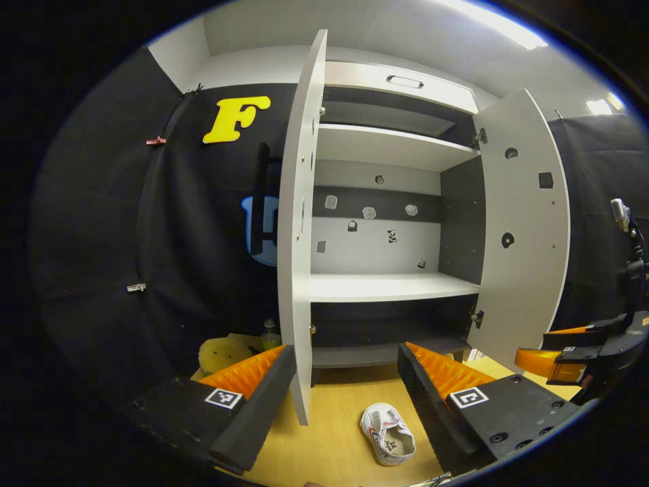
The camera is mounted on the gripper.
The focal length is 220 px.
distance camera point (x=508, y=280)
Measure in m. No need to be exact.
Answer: 0.36 m.
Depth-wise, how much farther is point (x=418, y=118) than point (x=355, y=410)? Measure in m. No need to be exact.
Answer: 0.21 m.
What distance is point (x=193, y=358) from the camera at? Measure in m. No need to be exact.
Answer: 0.77 m.
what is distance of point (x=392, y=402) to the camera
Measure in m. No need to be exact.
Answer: 0.39 m.
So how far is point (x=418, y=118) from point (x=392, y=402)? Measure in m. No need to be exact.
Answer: 0.99 m.
